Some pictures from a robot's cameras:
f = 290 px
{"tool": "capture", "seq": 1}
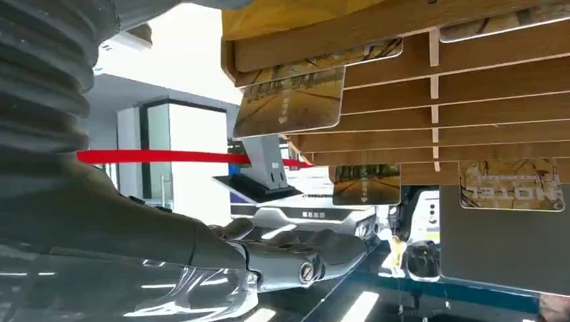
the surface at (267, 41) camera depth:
149 mm
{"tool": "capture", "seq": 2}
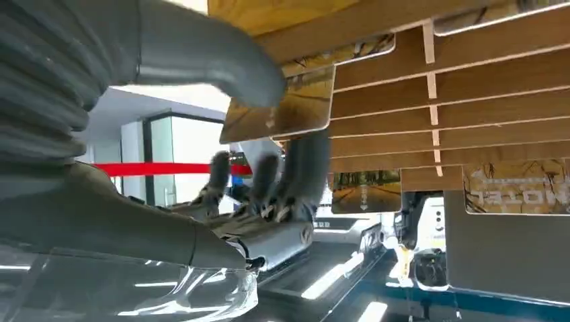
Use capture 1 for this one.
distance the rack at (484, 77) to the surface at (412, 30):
63 mm
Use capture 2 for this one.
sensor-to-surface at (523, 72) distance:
133 mm
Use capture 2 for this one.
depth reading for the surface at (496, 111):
153 mm
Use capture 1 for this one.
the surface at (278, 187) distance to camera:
1533 mm
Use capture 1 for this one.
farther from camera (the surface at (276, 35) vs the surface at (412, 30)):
The surface at (276, 35)
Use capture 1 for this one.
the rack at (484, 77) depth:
148 mm
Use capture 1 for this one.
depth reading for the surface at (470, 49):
127 mm
